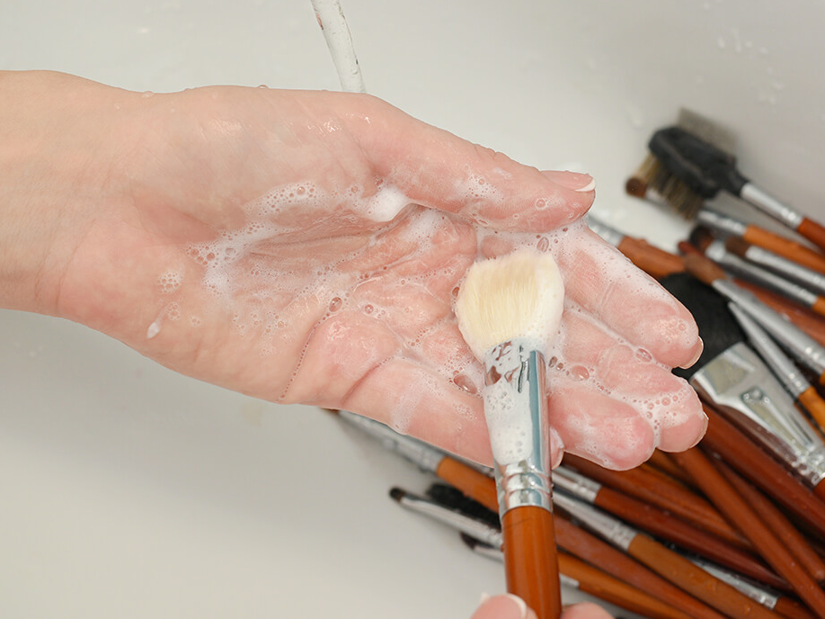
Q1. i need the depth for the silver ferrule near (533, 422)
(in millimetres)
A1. 289

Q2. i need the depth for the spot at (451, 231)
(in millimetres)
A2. 338

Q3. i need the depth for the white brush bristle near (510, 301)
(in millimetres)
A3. 310

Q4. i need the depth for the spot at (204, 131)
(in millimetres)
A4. 303

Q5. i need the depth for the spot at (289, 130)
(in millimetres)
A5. 307

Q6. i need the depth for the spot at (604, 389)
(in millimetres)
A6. 317

